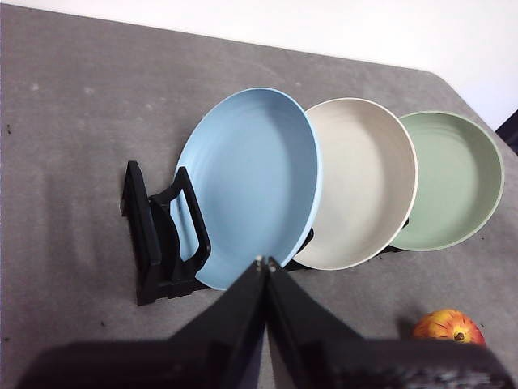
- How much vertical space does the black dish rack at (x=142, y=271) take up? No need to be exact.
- 3 inches.
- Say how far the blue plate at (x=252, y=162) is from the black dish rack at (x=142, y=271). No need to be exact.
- 6 inches.
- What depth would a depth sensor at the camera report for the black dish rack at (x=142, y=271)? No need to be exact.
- 13 inches.
